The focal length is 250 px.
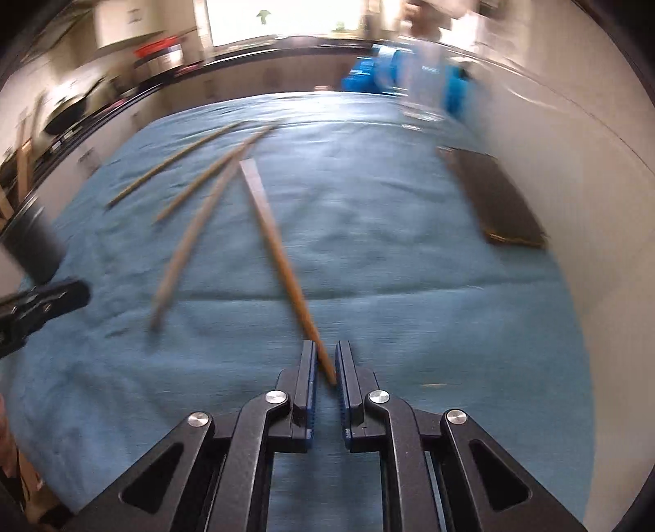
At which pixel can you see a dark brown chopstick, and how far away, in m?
(283,254), 0.170 m

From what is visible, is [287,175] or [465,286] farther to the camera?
[287,175]

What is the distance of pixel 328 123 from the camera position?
303 mm

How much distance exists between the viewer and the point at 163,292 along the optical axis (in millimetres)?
154

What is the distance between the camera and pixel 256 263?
0.546 ft

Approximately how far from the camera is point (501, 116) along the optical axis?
0.32 m

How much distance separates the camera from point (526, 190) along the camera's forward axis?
0.997ft

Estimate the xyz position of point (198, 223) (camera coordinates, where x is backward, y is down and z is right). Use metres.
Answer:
(-0.194, -0.051, -0.107)

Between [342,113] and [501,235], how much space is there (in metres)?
0.30

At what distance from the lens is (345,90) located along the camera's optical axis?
611mm

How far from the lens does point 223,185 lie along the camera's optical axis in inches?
8.81

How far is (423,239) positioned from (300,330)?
113 millimetres

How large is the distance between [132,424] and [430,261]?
8.87 inches

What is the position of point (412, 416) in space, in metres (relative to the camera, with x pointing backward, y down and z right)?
(-0.068, 0.042, 0.028)

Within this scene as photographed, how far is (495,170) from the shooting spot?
22.6cm

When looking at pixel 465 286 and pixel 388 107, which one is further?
pixel 388 107
